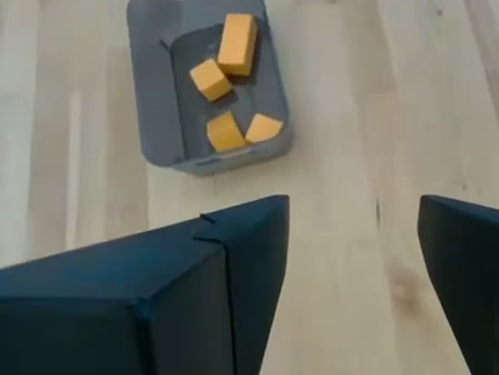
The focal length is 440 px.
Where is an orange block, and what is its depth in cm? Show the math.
Position in the image: (240, 26)
Endpoints: (232, 74), (242, 15)
Apparent size = sqrt((242 - 232)^2 + (74 - 15)^2) = 60 px
Actual size ≈ 6.8 cm
Distance = focal length * actual size / apparent size = 440 * 6.8 / 60 = 49.9 cm
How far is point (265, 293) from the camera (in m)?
0.082
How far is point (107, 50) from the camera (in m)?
0.534
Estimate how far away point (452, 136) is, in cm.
45.4
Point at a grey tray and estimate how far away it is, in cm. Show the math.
Position in the image: (174, 24)
Endpoints: (135, 88), (276, 56)
Apparent size = sqrt((276 - 135)^2 + (88 - 56)^2) = 145 px
Actual size ≈ 15.9 cm
Distance = focal length * actual size / apparent size = 440 * 15.9 / 145 = 48.2 cm
